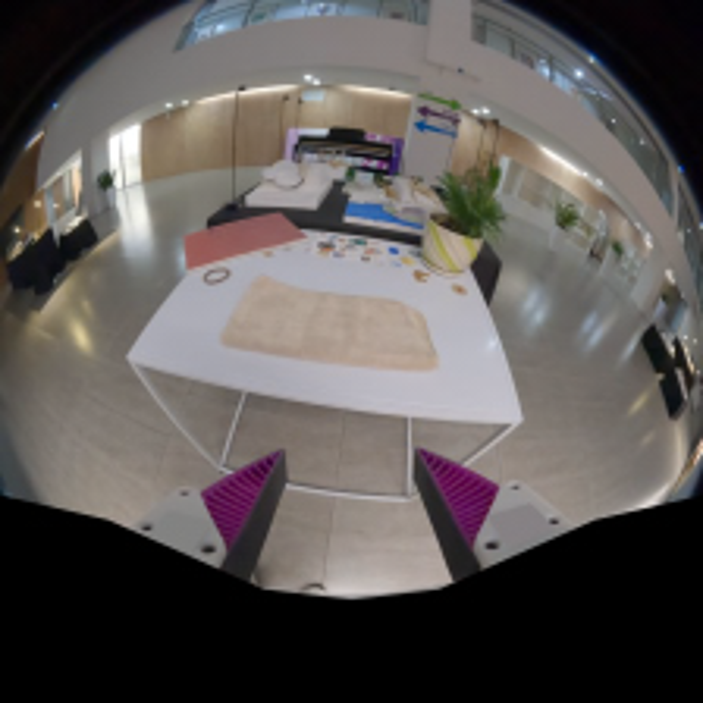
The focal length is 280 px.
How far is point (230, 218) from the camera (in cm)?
94.8
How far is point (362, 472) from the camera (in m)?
1.14
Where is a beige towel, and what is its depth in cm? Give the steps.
Location: (331, 324)
Edge pixels: (235, 309), (430, 345)
Apparent span = sqrt((430 - 235)**2 + (345 - 309)**2) = 198 px
Physical span ~ 39.1 cm
Depth = focal length * physical span / apparent span = 280 * 39.1 / 198 = 55.3 cm
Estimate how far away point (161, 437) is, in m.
1.06
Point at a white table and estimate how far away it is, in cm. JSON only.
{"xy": [221, 368], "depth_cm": 44.7}
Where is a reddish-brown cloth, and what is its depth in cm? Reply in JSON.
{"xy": [240, 236], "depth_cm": 76.4}
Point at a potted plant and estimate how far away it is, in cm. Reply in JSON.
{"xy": [466, 214], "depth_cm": 60.2}
